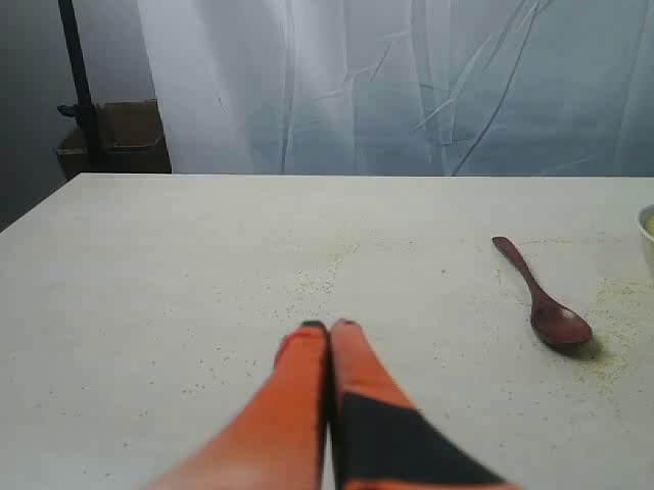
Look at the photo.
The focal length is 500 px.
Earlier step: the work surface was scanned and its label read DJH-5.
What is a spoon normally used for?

It is normally used for scooping, stirring or serving food.

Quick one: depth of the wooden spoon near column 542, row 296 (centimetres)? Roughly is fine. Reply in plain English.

The camera is 43 cm from the wooden spoon near column 542, row 296.

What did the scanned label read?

The scanned label read DJH-5.

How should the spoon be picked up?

Grip it gently around the middle of its handle and lift it straight up.

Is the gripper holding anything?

No, it's empty.

